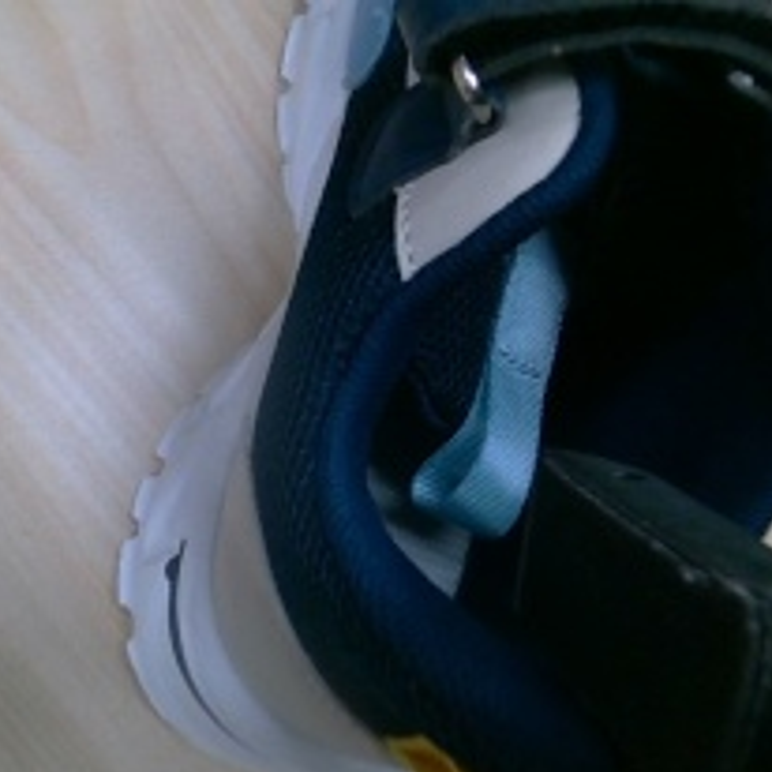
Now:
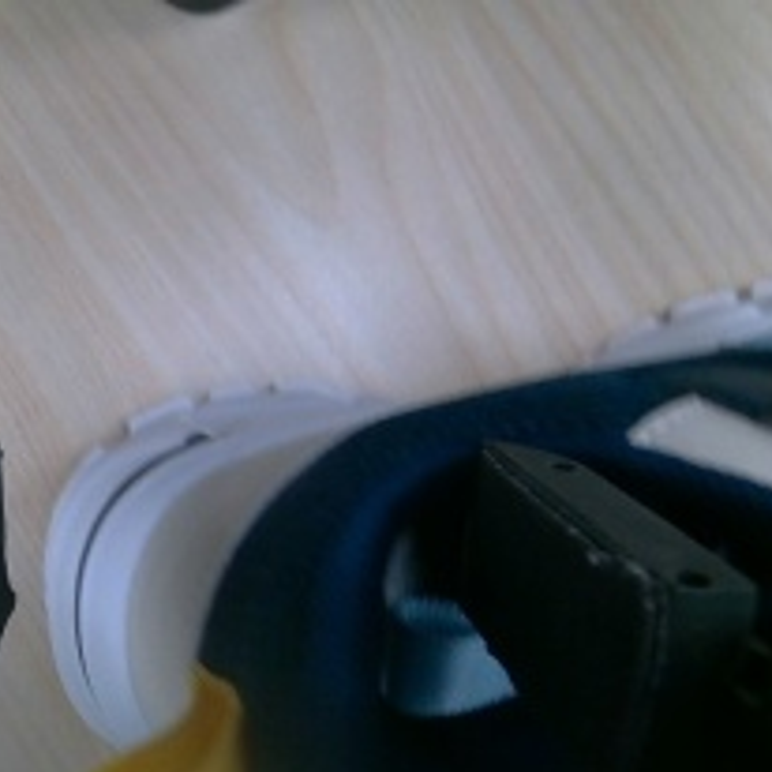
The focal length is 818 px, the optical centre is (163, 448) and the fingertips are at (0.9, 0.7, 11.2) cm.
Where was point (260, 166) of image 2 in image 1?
[8, 97]
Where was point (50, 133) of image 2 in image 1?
out of view
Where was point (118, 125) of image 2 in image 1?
out of view
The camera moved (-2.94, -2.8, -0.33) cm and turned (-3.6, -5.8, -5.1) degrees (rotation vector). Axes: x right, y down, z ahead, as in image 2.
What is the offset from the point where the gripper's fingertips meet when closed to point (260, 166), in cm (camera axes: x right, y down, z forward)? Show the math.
Same point in image 1: (8, 97)
Lens distortion: small
Without the rotation = (8, 97) rotated by (3.6, 5.8, 5.1) degrees = (124, 30)
Shift in x = 124 - 260 = -136 px
Pixels from centre = 124 - 163 = -39 px
Depth = (focal length * move right - pixels from centre * move ahead) / shift = (818 * (-2.94) - (-39) * (-0.33)) / (-136) = (-2404.92 - 12.87) / (-136) = -2417.79 / (-136) = 17.8 cm
Right of the camera = (x - centre x) * depth / focal length = (260 - 163) * 17.8 / 818 = 2.1 cm
Down from the camera = (y - centre y) * depth / focal length = (166 - 448) * 17.8 / 818 = -6.1 cm
From the fingertips = (right, down, depth) - fingertips = (2.1, -6.1, 17.8) - (0.9, 0.7, 11.2) = (1.2, -6.8, 6.6) cm
Between the fingers? no
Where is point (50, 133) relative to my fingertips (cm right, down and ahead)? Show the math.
Same point in image 1: out of view, so can't triangulate
Depth by eye ~ 17.4 cm
Right of the camera = (x - centre x) * depth / focal length = (50 - 163) * 17.4 / 818 = -2.4 cm
Down from the camera = (y - centre y) * depth / focal length = (133 - 448) * 17.4 / 818 = -6.7 cm
From the fingertips = (right, down, depth) - fingertips = (-2.4, -6.7, 17.4) - (0.9, 0.7, 11.2) = (-3.3, -7.4, 6.2) cm
Between the fingers? no
